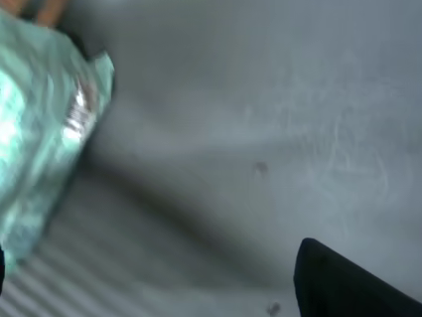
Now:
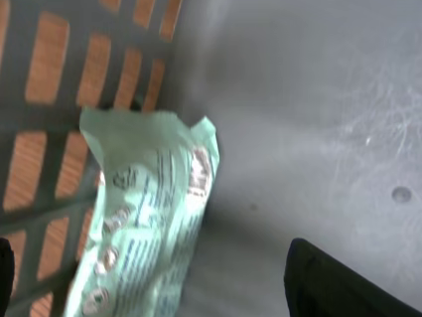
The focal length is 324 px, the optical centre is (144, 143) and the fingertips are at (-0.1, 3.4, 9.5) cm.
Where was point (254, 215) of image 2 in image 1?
[132, 165]
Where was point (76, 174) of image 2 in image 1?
out of view
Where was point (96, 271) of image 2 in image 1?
out of view
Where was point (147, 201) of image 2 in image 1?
[10, 118]
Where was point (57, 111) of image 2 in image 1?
out of view
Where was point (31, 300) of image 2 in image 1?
out of view
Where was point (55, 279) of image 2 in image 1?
out of view
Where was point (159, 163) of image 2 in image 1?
[31, 80]
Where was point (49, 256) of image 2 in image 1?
out of view
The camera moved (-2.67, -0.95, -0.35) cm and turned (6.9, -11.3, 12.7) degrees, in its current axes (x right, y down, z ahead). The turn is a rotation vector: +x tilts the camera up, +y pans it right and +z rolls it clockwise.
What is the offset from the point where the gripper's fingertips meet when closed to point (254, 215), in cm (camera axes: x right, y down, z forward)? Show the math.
Same point in image 1: (132, 165)
Lens distortion: small
Without the rotation = (132, 165) rotated by (-6.9, 11.3, -12.7) degrees = (206, 200)
Parallax in x = 206 - 254 = -48 px
Pixels from centre = 206 - 144 = 62 px
Depth = (focal length × move right - pixels from centre × move ahead) / parallax = (324 × (-2.67) - 62 × (-0.35)) / (-48) = (-865.08 - (-21.7)) / (-48) = -843.38 / (-48) = 17.6 cm
Right of the camera = (x - centre x) × depth / focal length = (254 - 144) × 17.6 / 324 = 6.0 cm
Down from the camera = (y - centre y) × depth / focal length = (215 - 143) × 17.6 / 324 = 3.9 cm
Offset = (right, down, depth) - fingertips = (6.0, 3.9, 17.6) - (-0.1, 3.4, 9.5) = (6.1, 0.5, 8.1) cm
If I closed now, would that point be between the fingertips? no
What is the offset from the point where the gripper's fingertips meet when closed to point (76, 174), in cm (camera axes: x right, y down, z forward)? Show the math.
Same point in image 1: out of view, so can't triangulate
Depth by eye ≈ 12.5 cm
Right of the camera = (x - centre x) × depth / focal length = (76 - 144) × 12.5 / 324 = -2.6 cm
Down from the camera = (y - centre y) × depth / focal length = (174 - 143) × 12.5 / 324 = 1.2 cm
Offset = (right, down, depth) - fingertips = (-2.6, 1.2, 12.5) - (-0.1, 3.4, 9.5) = (-2.5, -2.2, 3.0) cm
If I closed now, would that point be between the fingertips? no
